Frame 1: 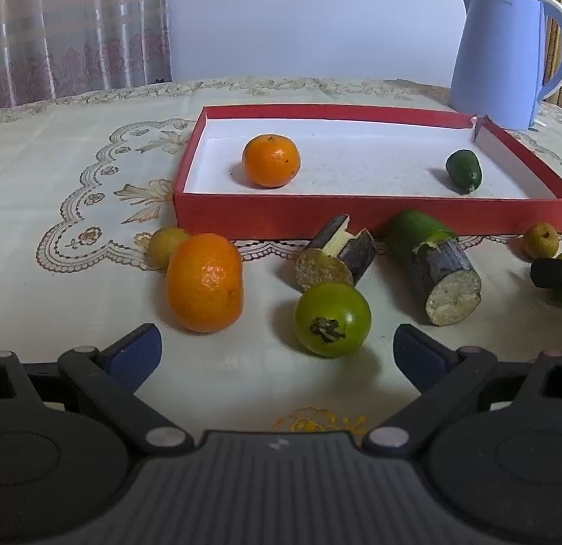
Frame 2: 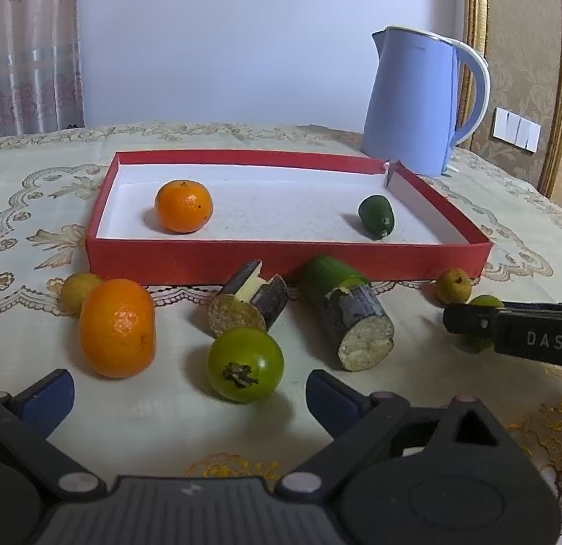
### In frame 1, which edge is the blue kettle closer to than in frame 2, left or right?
right

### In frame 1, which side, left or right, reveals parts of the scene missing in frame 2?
left

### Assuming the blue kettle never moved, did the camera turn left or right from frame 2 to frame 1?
left

